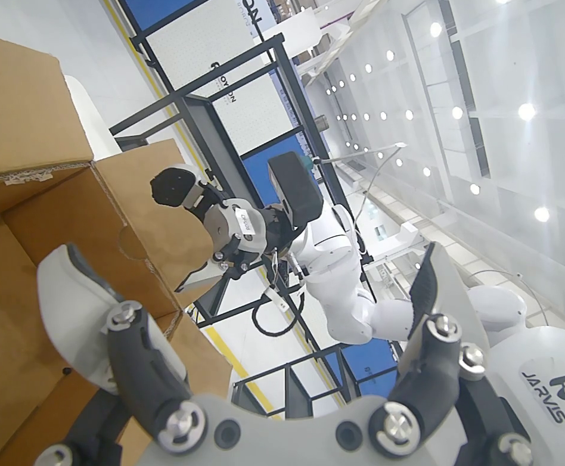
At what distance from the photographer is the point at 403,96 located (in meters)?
5.68

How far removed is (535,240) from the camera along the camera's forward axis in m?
4.56

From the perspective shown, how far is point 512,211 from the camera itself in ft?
15.44

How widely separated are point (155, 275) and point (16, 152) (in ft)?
0.65

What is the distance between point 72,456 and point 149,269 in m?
0.33

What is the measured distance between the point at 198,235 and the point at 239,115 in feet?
9.06

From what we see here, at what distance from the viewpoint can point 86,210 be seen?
35.8 centimetres

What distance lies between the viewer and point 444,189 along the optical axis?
5.85m

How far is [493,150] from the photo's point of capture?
14.889 feet

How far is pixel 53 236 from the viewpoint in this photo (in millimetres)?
373

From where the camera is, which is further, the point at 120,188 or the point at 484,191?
the point at 484,191

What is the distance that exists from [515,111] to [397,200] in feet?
10.85

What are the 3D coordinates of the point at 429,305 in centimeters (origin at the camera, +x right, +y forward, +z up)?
(4.9, 9.3, -2.4)

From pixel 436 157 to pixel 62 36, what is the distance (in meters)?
5.90

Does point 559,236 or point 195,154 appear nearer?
point 195,154

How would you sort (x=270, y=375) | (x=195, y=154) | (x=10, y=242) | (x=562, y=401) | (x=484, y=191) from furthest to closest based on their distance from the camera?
(x=484, y=191)
(x=195, y=154)
(x=270, y=375)
(x=10, y=242)
(x=562, y=401)

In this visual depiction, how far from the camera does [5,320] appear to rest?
32.0 centimetres

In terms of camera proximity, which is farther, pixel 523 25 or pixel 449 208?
pixel 449 208

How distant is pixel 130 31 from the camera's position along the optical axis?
2.67 metres

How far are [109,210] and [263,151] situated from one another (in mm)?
2787

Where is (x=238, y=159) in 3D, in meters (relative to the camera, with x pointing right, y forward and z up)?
(-0.191, 1.248, 0.320)

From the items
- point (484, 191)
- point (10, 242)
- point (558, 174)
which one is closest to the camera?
point (10, 242)

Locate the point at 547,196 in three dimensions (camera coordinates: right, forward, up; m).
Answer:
(4.048, 4.070, 0.553)
